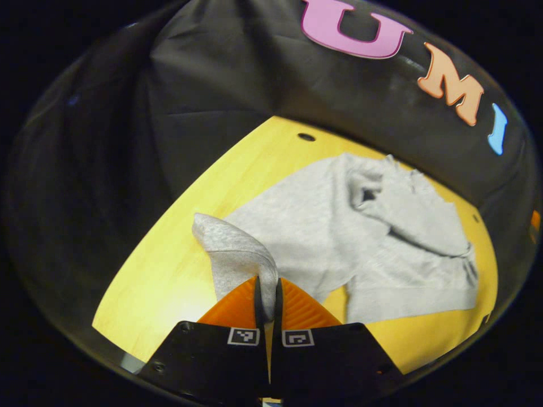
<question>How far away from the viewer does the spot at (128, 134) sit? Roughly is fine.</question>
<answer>14 inches.</answer>
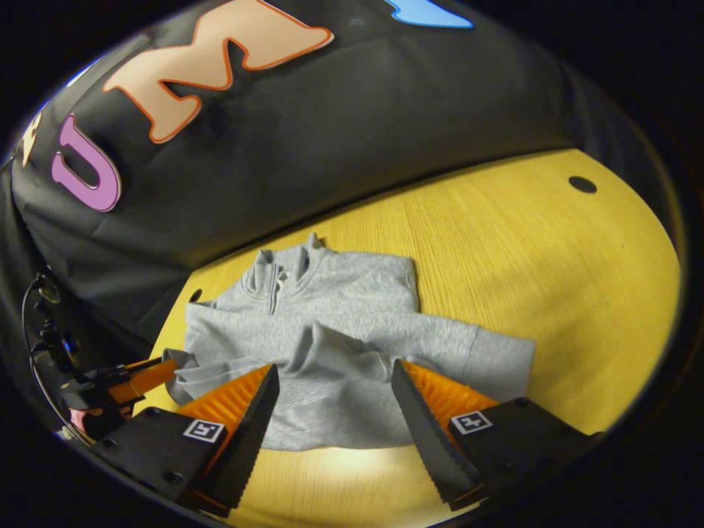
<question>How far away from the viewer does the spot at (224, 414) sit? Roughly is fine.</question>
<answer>3 inches.</answer>
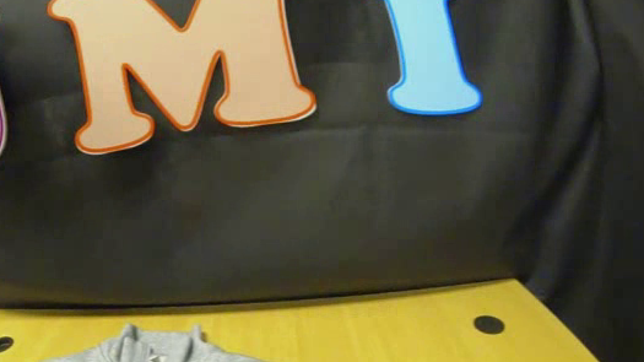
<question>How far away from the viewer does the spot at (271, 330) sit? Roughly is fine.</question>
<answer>22 inches.</answer>
